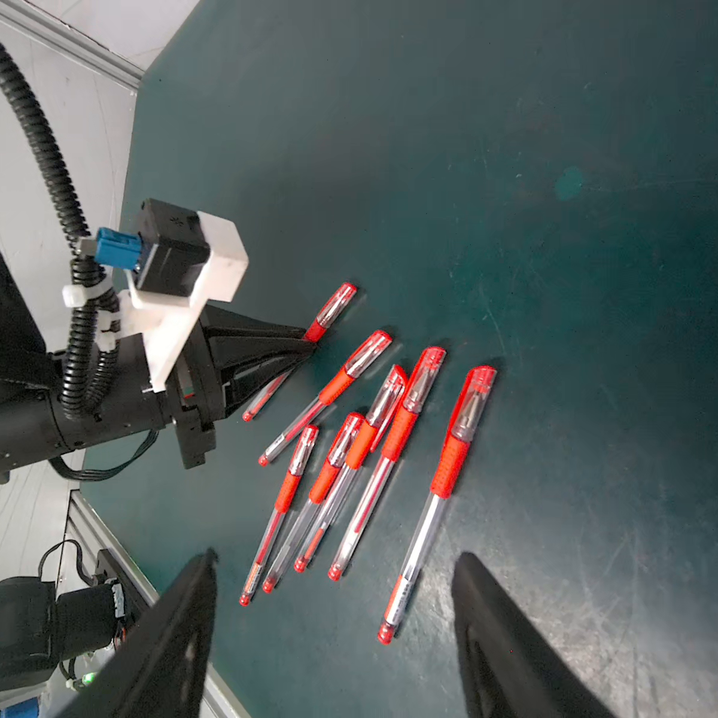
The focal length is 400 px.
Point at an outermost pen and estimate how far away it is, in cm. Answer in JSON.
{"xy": [306, 440], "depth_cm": 28.0}
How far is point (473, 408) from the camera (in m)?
0.198
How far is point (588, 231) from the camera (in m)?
0.180
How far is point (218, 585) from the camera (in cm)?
34.4
